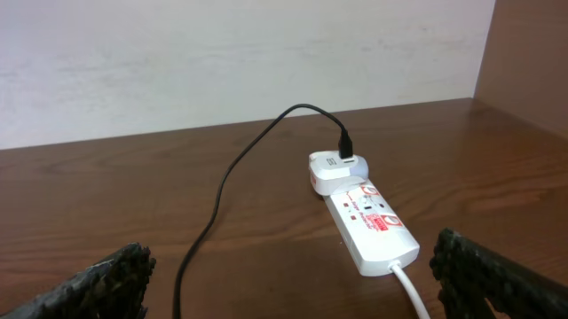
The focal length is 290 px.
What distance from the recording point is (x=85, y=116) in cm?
56.2

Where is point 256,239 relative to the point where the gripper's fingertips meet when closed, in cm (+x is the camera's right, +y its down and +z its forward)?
(-2.7, 5.8, 23.2)

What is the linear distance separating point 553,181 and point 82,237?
24.35 inches

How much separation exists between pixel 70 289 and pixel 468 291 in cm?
10.4

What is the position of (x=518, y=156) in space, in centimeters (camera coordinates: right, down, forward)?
(37.4, -0.3, 44.9)

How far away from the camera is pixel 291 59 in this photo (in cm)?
57.2

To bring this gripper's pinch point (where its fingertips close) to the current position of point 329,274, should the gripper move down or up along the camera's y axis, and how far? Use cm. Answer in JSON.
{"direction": "down", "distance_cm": 7.9}

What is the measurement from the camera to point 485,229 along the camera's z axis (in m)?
0.322

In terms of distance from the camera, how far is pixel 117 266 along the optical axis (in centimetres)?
8.0

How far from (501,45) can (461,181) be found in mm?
380

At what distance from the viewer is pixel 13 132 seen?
55.4cm

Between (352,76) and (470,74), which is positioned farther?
(470,74)

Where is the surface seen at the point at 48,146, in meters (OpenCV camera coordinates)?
(-0.463, -0.023, 0.567)

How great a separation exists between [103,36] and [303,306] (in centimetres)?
53.8

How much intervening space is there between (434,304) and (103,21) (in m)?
0.618

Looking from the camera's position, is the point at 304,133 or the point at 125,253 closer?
the point at 125,253

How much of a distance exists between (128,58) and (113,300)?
0.550m

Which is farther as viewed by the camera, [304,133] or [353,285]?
[304,133]

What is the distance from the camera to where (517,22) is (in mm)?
548

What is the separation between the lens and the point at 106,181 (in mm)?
448

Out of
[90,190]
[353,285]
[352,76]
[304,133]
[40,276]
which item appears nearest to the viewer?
[353,285]

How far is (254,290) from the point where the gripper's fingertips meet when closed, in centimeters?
20.1

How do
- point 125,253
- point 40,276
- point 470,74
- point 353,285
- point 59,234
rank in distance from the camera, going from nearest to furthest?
point 125,253 < point 353,285 < point 40,276 < point 59,234 < point 470,74

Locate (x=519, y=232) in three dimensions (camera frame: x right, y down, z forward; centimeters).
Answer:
(26.4, 8.2, 31.5)

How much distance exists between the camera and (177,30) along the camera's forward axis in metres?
0.515

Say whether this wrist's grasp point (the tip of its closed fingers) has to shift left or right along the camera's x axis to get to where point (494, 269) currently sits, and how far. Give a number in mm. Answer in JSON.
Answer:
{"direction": "right", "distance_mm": 50}

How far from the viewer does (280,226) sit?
1.125 feet
